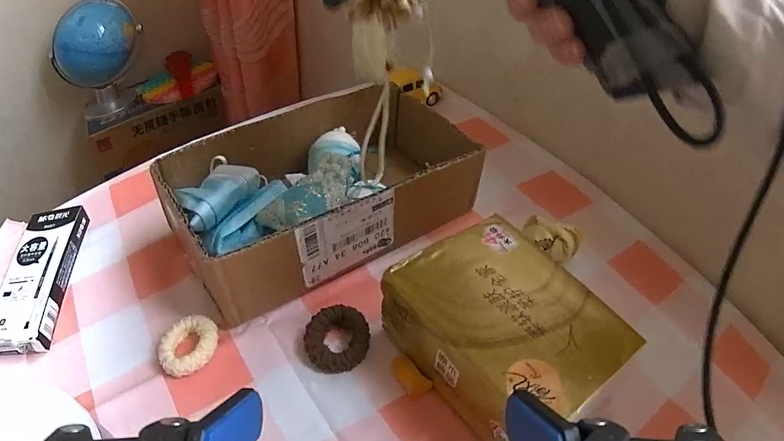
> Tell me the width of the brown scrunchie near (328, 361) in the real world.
4.2 cm.
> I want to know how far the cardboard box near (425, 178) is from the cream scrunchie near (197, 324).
18.5 cm.
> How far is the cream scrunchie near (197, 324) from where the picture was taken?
29.4 cm.
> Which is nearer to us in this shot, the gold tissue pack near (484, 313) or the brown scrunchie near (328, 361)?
The gold tissue pack.
